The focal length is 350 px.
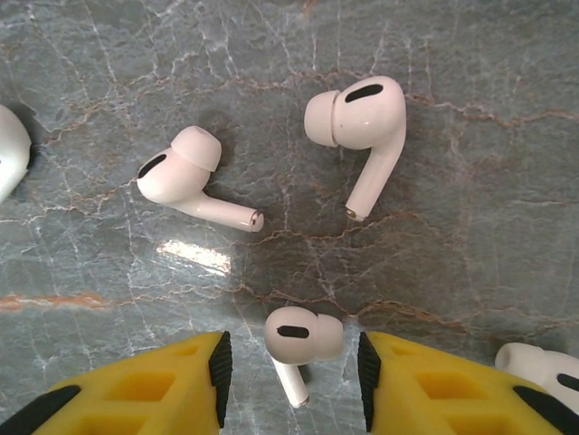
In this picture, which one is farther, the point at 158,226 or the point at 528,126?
the point at 158,226

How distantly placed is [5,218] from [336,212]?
107 mm

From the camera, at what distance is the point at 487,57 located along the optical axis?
0.256 feet

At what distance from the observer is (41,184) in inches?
4.27

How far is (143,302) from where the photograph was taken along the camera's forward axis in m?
0.113

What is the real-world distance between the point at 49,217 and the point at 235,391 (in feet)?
0.269

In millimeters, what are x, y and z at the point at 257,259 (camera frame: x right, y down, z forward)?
(-10, 13, 102)

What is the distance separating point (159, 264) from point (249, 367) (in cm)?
4.3

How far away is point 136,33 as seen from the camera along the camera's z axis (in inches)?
3.57

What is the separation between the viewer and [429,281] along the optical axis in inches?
3.71

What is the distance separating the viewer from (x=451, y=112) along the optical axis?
8.2 centimetres

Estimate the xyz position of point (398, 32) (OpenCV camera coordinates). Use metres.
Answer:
(0.024, -0.041, 0.080)

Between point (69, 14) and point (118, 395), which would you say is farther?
point (69, 14)

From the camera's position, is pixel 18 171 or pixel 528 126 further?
pixel 18 171

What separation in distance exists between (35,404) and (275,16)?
9.1 cm

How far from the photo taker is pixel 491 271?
0.090m

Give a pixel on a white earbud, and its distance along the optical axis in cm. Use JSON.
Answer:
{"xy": [302, 334], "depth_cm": 9.3}

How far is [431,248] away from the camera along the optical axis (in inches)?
3.61
